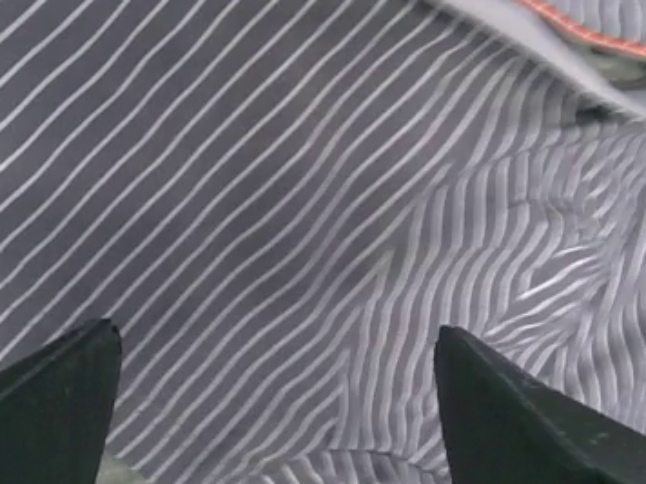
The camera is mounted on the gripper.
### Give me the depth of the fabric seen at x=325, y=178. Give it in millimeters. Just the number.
195

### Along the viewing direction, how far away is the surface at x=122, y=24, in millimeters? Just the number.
160

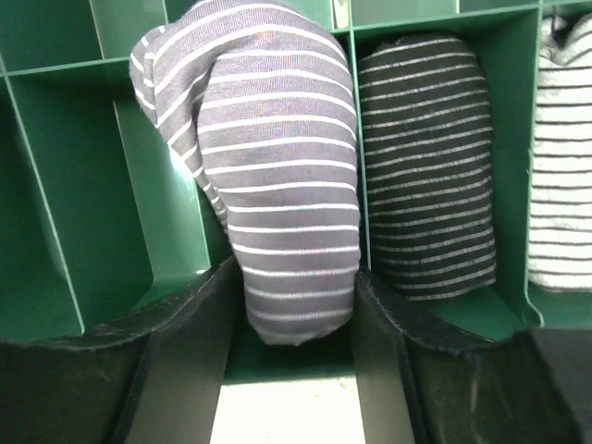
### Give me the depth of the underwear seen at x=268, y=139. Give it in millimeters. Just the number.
103

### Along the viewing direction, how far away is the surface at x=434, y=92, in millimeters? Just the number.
133

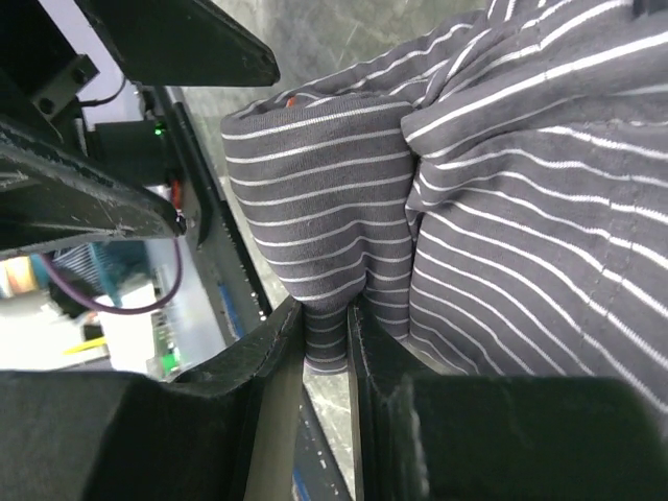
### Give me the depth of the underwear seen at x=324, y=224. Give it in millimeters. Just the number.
116

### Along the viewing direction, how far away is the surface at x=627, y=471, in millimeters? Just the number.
29

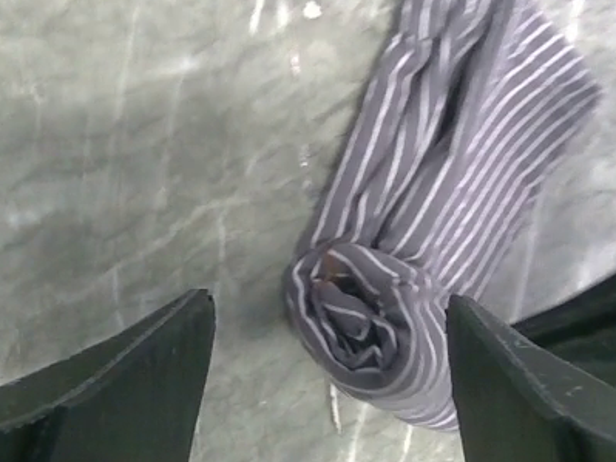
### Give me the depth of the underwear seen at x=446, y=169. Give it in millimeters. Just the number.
225

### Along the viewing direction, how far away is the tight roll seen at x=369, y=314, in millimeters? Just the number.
188

